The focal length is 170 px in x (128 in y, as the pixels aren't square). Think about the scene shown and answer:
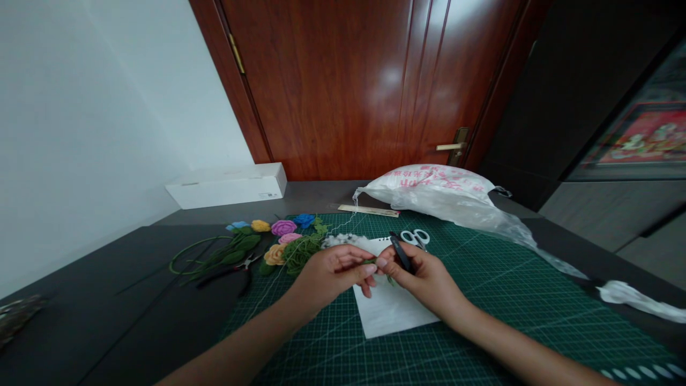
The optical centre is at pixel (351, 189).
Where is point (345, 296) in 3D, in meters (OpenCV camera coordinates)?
(-0.011, 0.247, 0.296)

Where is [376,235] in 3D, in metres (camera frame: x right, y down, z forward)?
(0.065, 0.157, 0.446)

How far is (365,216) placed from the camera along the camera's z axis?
0.534m

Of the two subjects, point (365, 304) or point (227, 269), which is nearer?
point (365, 304)

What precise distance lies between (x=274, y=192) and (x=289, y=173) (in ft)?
0.955

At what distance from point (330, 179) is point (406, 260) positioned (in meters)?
0.710

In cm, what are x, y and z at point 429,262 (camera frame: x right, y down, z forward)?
(10.0, 12.4, 21.9)

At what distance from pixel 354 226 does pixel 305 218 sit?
14.4 cm

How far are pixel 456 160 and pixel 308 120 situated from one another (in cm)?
73.6

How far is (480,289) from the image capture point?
0.302 meters

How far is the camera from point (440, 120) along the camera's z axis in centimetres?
72.6

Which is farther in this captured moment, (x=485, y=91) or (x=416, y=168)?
(x=485, y=91)

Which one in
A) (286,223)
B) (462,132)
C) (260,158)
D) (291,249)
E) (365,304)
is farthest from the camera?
(260,158)

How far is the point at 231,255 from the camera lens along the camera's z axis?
1.278ft

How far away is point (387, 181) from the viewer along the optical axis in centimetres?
49.5

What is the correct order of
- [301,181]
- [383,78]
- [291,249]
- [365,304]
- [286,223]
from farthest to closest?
[301,181] → [383,78] → [286,223] → [291,249] → [365,304]

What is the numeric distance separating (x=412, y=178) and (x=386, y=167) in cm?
38.6

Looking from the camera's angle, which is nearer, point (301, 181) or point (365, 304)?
point (365, 304)

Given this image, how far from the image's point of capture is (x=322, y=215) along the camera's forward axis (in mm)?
537

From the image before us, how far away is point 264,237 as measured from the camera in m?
0.453

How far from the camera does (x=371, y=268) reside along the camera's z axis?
0.748 ft

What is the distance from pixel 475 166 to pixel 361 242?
31.22 inches

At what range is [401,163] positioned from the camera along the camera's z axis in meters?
0.840
